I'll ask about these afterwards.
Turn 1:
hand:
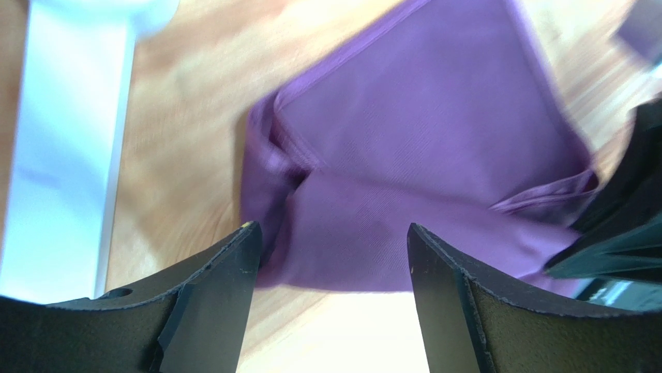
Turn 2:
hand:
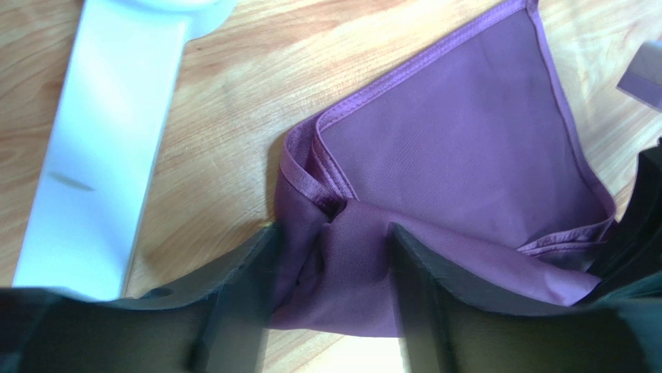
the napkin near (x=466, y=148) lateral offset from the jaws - 7.8 cm right
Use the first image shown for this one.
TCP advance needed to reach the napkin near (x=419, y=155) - 6.7 cm
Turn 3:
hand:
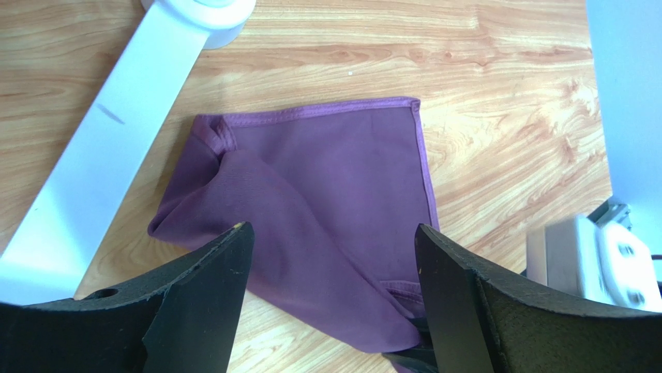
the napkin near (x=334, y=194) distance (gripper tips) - 10.2 cm
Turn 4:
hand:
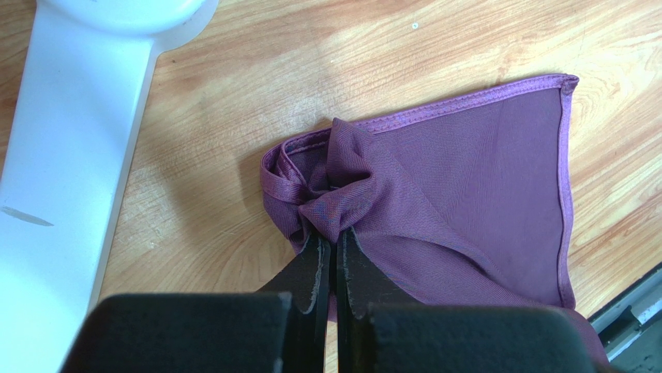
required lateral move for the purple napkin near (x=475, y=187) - Right
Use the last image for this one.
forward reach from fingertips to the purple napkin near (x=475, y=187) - 4.4 cm
